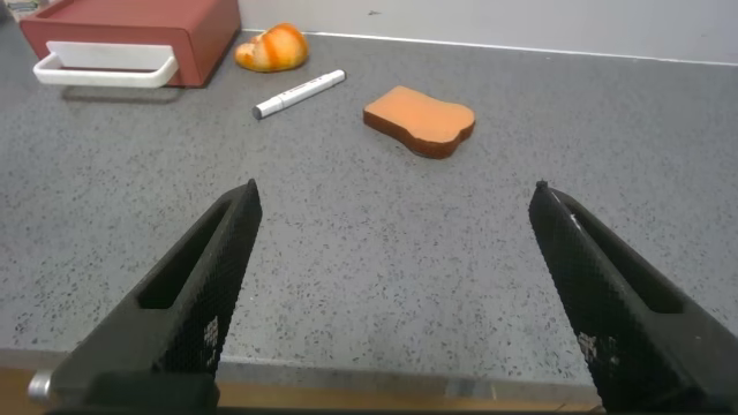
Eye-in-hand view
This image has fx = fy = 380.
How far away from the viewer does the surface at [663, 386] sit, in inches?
about 2.6 inches

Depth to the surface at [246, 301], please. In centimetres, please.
about 28.2 centimetres

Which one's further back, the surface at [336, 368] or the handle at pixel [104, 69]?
the handle at pixel [104, 69]

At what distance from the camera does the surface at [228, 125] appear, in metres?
about 0.438 metres

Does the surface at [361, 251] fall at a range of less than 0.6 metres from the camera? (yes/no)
yes

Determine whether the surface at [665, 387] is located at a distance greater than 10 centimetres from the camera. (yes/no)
no

